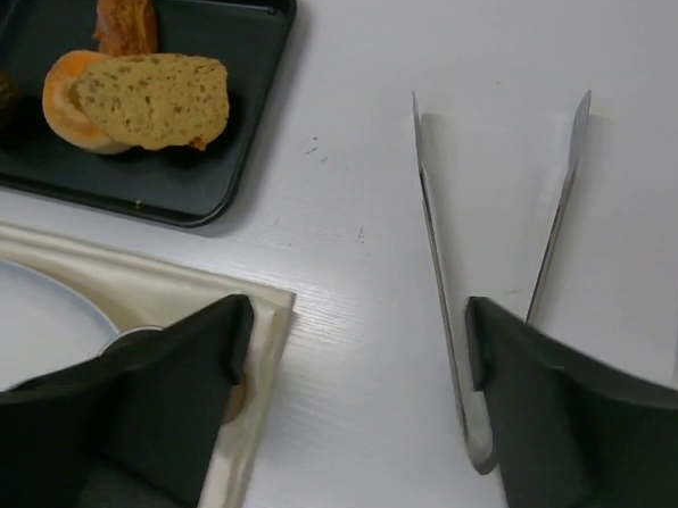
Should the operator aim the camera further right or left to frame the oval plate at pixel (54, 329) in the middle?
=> left
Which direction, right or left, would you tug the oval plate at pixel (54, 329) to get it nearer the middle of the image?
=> right
